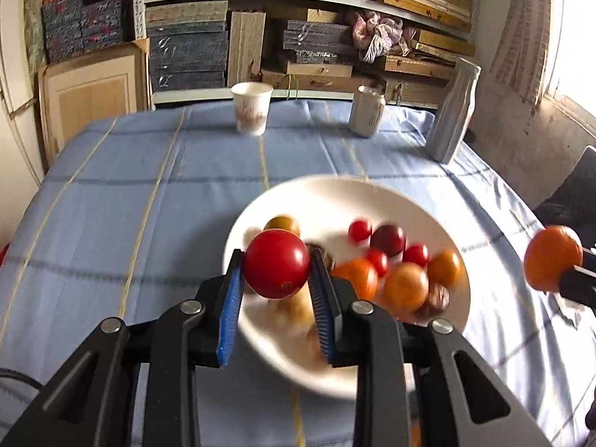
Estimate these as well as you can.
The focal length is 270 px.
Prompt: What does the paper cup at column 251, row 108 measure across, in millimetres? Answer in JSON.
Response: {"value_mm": 61}

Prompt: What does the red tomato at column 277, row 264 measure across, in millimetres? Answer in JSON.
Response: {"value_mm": 28}

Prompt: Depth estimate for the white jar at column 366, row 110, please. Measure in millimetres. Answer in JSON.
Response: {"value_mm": 471}

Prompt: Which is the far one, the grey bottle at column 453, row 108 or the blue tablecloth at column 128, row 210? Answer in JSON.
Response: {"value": "grey bottle"}

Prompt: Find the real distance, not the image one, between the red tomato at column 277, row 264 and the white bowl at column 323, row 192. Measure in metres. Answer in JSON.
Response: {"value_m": 0.230}

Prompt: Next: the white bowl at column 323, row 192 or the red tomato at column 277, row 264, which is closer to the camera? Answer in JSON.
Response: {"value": "red tomato"}

